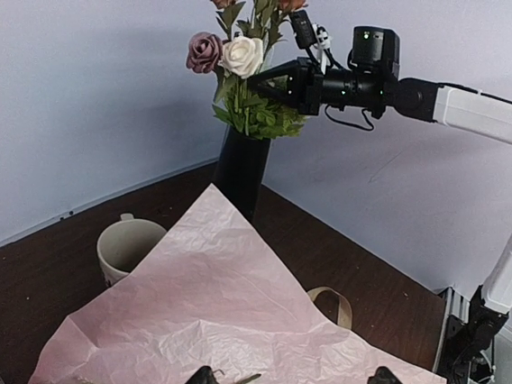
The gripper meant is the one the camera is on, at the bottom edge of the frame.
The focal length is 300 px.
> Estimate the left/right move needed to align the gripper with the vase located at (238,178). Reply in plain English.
Relative to the jaws, the side-to-side position of the vase located at (238,178) is 9.3 cm left.
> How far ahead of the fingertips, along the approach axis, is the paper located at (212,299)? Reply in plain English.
Along the tool axis, the paper located at (212,299) sits beyond the tool tip by 23.3 cm.
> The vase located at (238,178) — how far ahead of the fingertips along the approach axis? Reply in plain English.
Looking down the gripper's axis, the fingertips are behind the vase located at (238,178) by 42.6 cm.
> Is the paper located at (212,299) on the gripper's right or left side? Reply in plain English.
Horizontally, the paper located at (212,299) is offset from the gripper to the left.
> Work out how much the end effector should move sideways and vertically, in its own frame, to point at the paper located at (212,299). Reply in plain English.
The in-plane displacement from the gripper axis to the paper located at (212,299) amounts to 10.3 cm left and 15.2 cm down.
